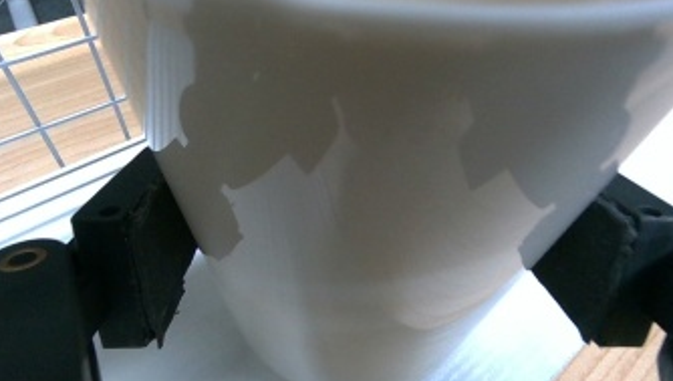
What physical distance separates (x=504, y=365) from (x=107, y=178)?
14.2 centimetres

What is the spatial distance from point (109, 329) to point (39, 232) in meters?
0.086

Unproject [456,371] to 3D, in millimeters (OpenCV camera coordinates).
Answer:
(32, 49, 120)

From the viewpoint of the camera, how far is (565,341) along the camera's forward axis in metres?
0.128

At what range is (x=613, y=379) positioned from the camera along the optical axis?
137mm

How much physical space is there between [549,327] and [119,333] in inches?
4.51

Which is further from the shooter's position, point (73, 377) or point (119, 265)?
point (119, 265)

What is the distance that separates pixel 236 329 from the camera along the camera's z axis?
0.401 ft

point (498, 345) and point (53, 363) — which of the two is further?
point (498, 345)

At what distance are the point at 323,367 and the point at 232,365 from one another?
0.039 metres

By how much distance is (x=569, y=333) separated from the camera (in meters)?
0.129

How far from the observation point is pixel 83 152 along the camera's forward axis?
183mm

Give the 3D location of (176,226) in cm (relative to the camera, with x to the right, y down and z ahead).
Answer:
(-3.0, 0.7, 8.2)

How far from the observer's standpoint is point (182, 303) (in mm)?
126

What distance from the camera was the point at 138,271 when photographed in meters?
0.071

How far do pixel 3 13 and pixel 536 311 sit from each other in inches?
71.68

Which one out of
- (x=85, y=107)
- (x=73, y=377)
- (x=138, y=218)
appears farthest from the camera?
(x=85, y=107)

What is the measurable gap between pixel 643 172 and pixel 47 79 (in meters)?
0.273

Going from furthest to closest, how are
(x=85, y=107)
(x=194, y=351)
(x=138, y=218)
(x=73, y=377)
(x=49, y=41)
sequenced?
(x=49, y=41), (x=85, y=107), (x=194, y=351), (x=138, y=218), (x=73, y=377)

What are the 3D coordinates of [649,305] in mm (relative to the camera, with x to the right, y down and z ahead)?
(54, 20, 77)

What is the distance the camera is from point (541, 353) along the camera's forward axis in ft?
0.409

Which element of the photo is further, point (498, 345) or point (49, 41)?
point (49, 41)

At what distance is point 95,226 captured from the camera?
0.067m
